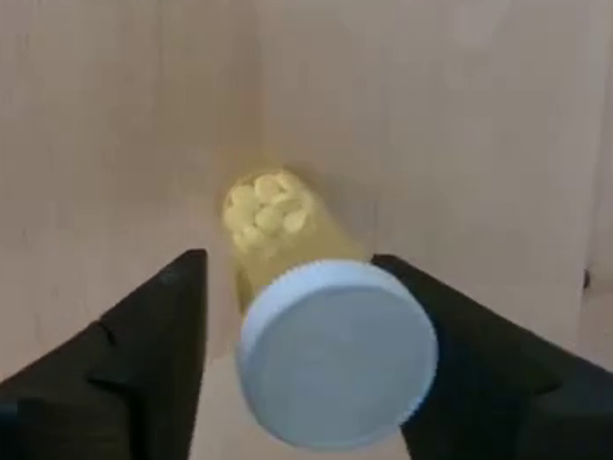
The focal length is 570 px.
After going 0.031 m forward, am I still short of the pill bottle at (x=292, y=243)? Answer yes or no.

no

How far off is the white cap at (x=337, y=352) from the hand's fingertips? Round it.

roughly 0.03 m

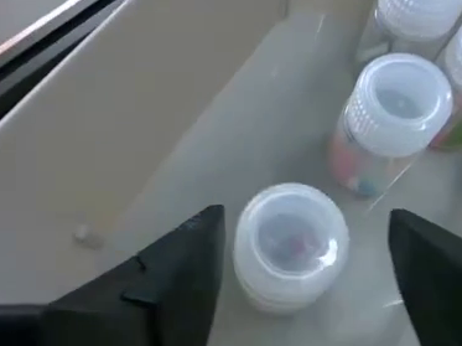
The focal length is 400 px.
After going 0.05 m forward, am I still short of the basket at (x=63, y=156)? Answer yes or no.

no

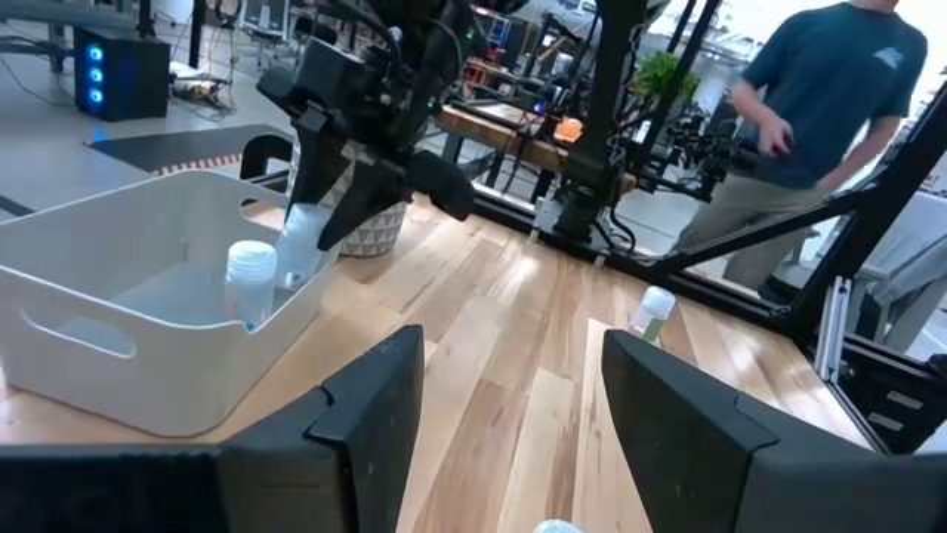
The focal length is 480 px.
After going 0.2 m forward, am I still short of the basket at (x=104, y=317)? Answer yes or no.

no

